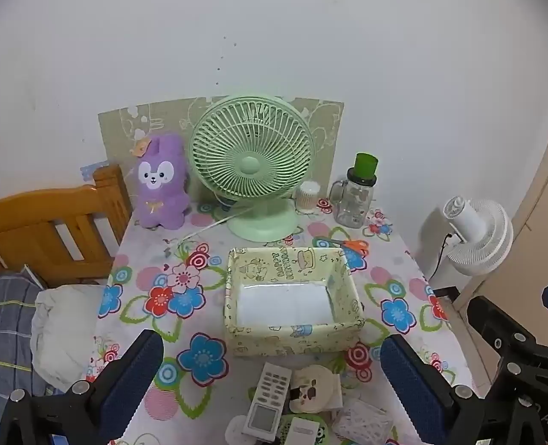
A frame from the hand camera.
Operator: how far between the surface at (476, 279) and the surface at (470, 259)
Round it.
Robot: approximately 70 centimeters
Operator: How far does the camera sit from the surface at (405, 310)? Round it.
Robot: approximately 46 centimeters
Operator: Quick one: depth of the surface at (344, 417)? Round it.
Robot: approximately 29 centimeters
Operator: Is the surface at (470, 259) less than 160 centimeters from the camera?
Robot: yes
